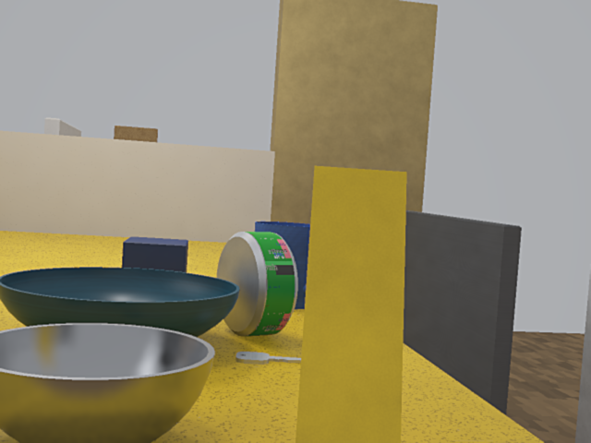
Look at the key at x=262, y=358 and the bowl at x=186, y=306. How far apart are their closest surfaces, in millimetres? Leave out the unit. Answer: 25
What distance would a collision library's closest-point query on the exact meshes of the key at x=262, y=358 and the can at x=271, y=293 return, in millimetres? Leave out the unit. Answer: 41
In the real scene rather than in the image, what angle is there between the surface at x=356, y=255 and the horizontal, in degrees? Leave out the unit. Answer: 67
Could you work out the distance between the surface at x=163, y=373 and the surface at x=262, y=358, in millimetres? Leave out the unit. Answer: 214
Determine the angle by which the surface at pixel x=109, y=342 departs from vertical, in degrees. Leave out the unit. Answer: 15
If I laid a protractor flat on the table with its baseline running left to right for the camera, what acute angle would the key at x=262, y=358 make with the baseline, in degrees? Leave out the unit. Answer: 1
